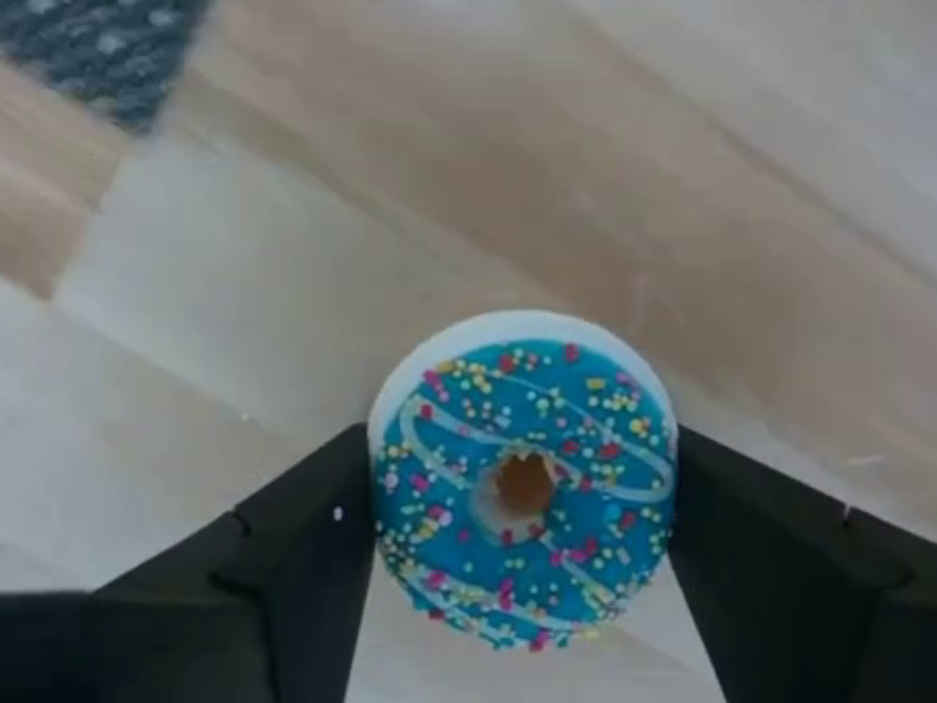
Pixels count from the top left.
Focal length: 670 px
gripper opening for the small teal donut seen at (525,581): 41 mm.
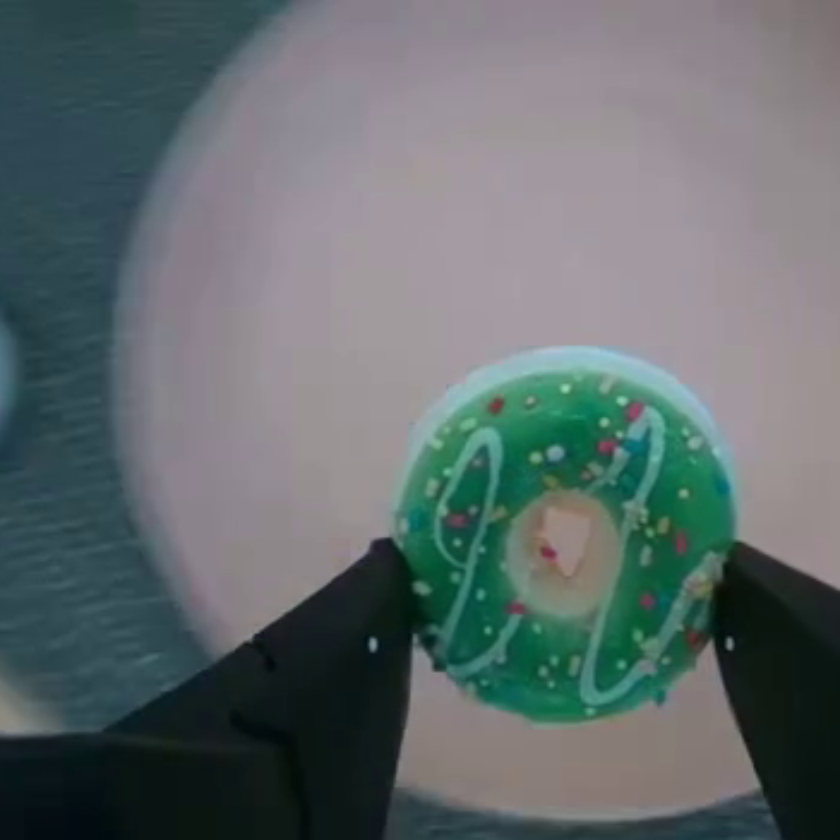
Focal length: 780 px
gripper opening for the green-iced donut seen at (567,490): 41 mm.
